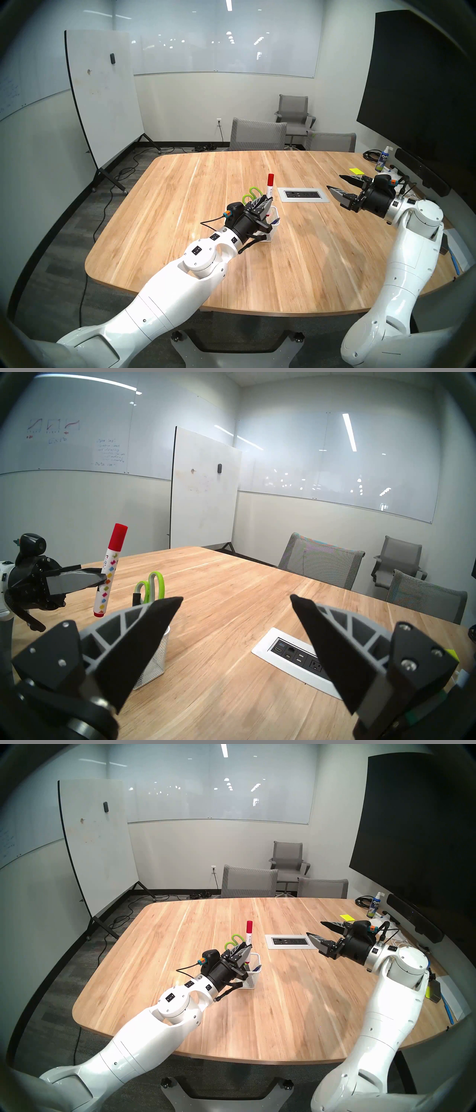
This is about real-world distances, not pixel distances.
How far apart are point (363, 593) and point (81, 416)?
368.3cm

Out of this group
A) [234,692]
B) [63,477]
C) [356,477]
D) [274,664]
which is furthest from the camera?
[356,477]

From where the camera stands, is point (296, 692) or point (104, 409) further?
point (104, 409)

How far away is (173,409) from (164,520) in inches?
55.36

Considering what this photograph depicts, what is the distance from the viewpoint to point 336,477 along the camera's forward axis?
2171mm

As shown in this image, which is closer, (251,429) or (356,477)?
(356,477)

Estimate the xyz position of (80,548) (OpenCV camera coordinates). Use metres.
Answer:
(-1.582, -0.022, 1.643)

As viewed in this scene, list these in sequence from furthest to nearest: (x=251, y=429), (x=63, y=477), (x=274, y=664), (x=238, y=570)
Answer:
(x=251, y=429)
(x=63, y=477)
(x=238, y=570)
(x=274, y=664)

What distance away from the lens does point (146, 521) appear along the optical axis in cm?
215.9

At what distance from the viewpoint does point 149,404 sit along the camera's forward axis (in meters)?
1.747

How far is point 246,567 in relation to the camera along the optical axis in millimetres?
932

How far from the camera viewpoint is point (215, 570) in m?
0.850

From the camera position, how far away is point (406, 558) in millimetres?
1715

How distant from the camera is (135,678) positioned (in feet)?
0.210

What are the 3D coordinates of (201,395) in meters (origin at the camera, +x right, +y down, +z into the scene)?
(-0.470, -2.149, 2.201)

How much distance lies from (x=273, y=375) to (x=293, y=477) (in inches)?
64.08

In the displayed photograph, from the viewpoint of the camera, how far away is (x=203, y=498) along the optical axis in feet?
7.962

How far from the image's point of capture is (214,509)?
8.675ft

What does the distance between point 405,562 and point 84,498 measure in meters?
3.435

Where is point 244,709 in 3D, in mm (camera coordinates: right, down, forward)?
(15, 270, 270)

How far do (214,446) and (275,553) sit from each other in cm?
179.2

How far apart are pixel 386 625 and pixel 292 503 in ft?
7.463

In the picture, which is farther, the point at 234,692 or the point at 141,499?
the point at 141,499
